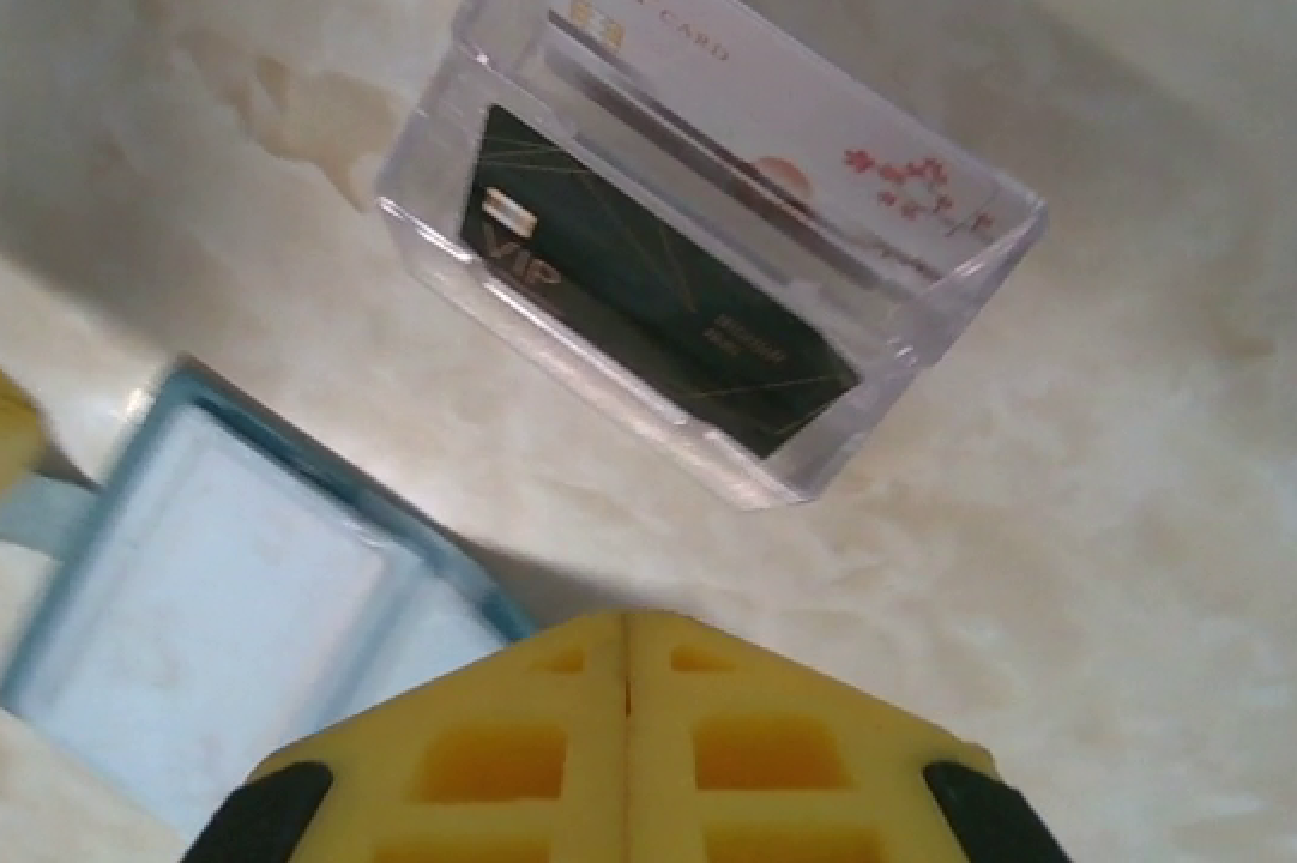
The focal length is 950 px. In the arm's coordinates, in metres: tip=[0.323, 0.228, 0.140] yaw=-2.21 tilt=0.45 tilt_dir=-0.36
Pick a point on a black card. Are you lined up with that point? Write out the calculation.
Black card: at (662, 293)
Spot straight below the gripper: (698, 448)
Gap right in the picture ≈ -0.005 m
Gap up in the picture ≈ 0.036 m
Picture right, in the arm's axes = (cos(yaw), sin(yaw)) = (cos(-2.21), sin(-2.21)) = (-0.597, -0.803)
Picture up, in the arm's axes = (-sin(yaw), cos(yaw)) = (0.803, -0.597)
Move = gap right × picture right + gap up × picture up = -0.005 × (-0.597, -0.803) + 0.036 × (0.803, -0.597) = (0.032, -0.017) m
Goal = tip + move = (0.323, 0.228) + (0.032, -0.017) = (0.355, 0.211) m
Length of the move = √(0.032² + (-0.017)²) = 0.036 m
Lined up (within 0.02 m)? 0.036 ≥ 0.02, so no
